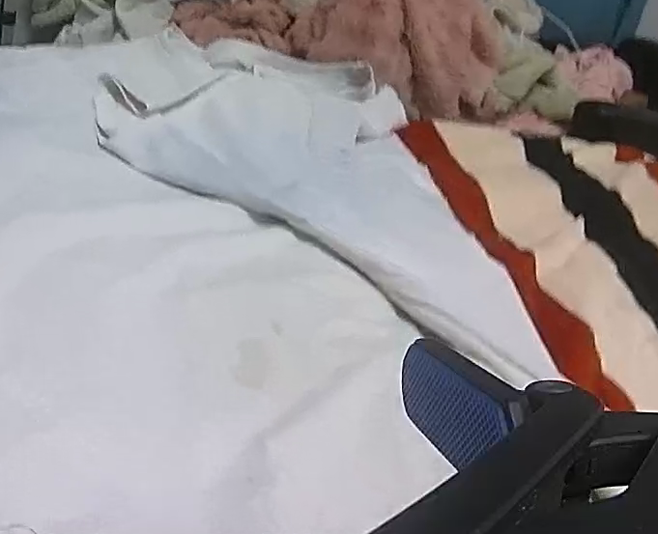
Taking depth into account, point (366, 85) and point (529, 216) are 0.213 meters apart.
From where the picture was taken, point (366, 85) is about 0.732 meters away.
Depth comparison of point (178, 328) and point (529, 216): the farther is point (529, 216).
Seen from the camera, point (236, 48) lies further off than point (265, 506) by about 0.418 meters.
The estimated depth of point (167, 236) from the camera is 0.439 meters.
